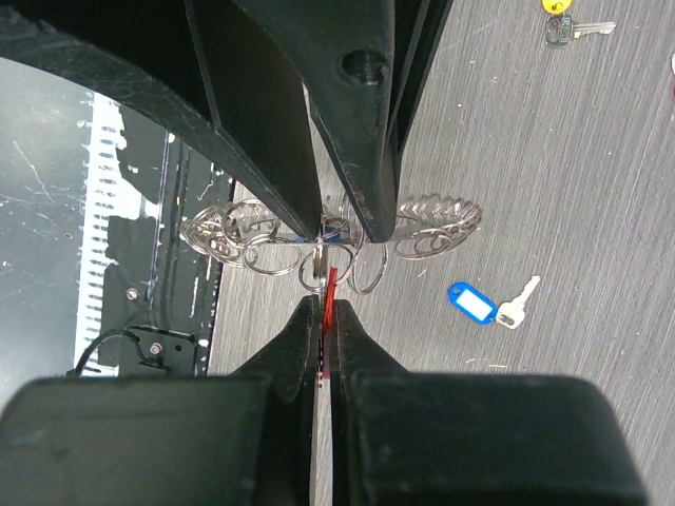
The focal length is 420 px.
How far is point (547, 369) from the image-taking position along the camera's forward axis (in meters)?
0.381

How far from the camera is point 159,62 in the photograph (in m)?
0.078

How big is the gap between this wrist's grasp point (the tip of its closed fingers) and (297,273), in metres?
0.223

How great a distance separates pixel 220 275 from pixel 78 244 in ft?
0.439

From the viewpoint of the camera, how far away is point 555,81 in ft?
1.094

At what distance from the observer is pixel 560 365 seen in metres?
0.380

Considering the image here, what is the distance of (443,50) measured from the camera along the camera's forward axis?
0.333m

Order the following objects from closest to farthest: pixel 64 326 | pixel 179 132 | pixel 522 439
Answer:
pixel 522 439 < pixel 179 132 < pixel 64 326

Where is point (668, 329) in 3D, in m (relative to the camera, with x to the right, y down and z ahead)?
(0.303, 0.065, 0.369)

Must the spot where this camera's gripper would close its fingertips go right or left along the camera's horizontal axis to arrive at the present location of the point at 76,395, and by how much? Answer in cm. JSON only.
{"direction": "left", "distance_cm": 1.9}

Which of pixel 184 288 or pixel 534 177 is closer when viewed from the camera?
pixel 534 177

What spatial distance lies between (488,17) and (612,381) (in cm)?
33.9

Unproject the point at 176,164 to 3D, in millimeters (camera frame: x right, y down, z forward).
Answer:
(-135, -81, 359)

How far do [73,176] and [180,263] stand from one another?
121mm

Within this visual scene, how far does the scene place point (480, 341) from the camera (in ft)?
1.243

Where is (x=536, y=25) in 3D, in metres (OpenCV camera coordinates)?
(0.163, -0.185, 0.326)

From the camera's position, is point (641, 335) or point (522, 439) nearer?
point (522, 439)

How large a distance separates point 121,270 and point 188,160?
4.71 inches

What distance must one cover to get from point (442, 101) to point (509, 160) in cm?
7.6

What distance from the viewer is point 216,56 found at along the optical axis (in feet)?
0.302

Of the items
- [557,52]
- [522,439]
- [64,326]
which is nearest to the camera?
[522,439]

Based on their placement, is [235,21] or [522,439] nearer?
[522,439]

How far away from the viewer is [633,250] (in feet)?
1.170

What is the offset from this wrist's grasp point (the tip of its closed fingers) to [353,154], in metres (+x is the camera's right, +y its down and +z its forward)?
(0.007, -0.042, -0.052)

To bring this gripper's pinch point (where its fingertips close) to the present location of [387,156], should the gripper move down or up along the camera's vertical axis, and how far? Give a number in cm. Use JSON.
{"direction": "up", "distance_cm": 4.7}

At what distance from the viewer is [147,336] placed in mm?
387

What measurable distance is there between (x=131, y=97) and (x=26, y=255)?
38.2 cm
